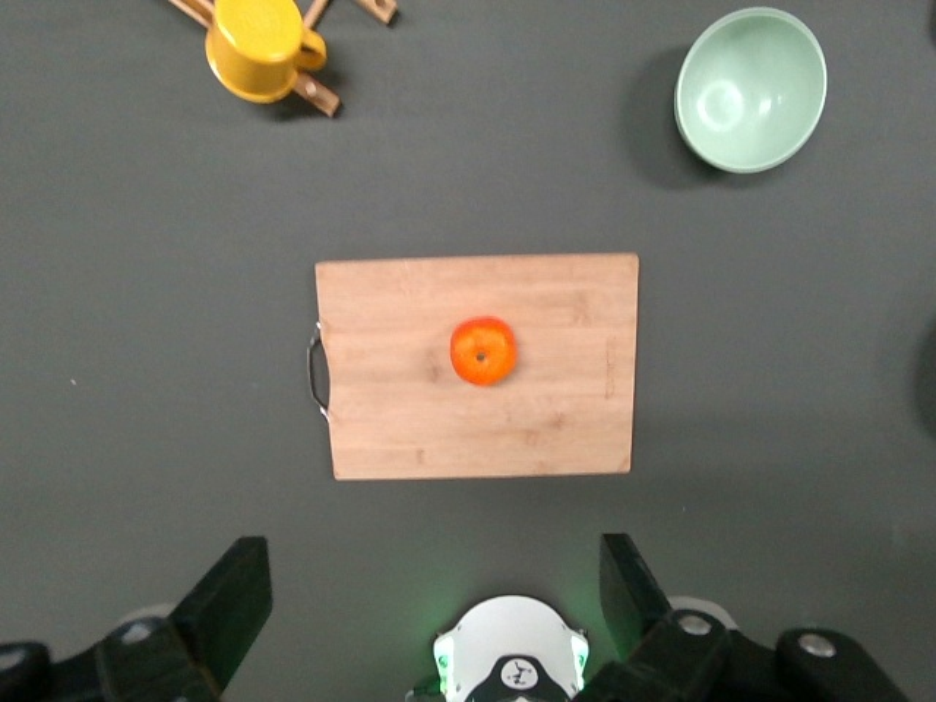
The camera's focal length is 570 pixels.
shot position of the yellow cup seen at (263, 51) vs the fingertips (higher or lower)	higher
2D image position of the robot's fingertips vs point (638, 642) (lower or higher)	higher
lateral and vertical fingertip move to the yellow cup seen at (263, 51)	left: 15 cm, up: 28 cm
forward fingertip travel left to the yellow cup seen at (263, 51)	30 cm
